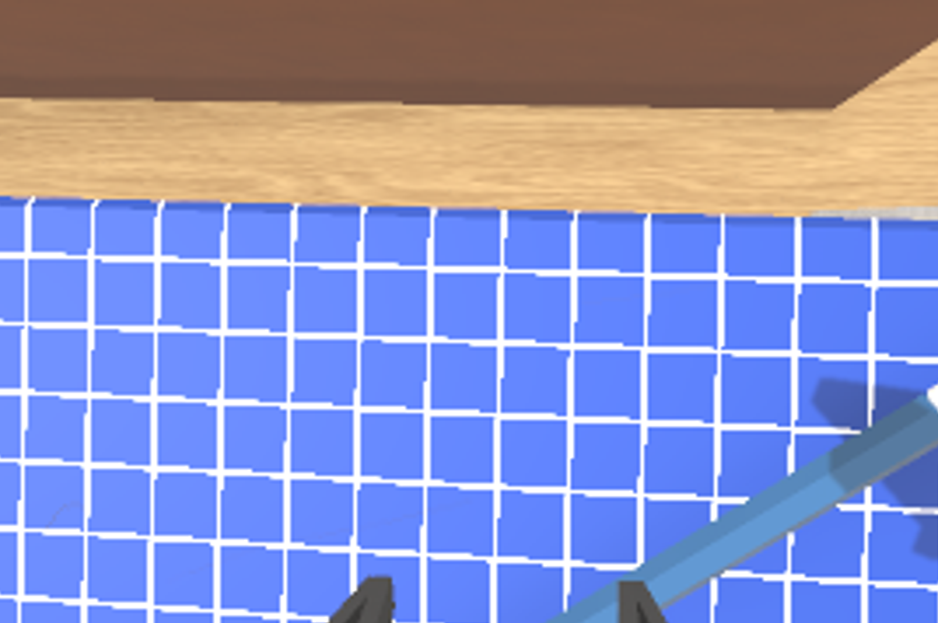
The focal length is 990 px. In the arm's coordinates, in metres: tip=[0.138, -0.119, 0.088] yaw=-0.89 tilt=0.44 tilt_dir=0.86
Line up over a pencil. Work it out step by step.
Pencil: at (726, 540)
Going straight down, the gripper lands at: (572, 441)
Gap right in the picture ≈ 0.031 m
Gap up in the picture ≈ -0.016 m
Picture right, in the arm's axes = (cos(yaw), sin(yaw)) = (cos(-0.89), sin(-0.89)) = (0.629, -0.777)
Picture up, in the arm's axes = (-sin(yaw), cos(yaw)) = (0.777, 0.629)
Move = gap right × picture right + gap up × picture up = 0.031 × (0.629, -0.777) + (-0.016) × (0.777, 0.629) = (0.007, -0.034) m
Target = tip + move = (0.138, -0.119) + (0.007, -0.034) = (0.145, -0.153) m
Length of the move = √(0.007² + (-0.034)²) = 0.035 m
Lined up already (within 0.02 m)? 0.035 ≥ 0.02, so no
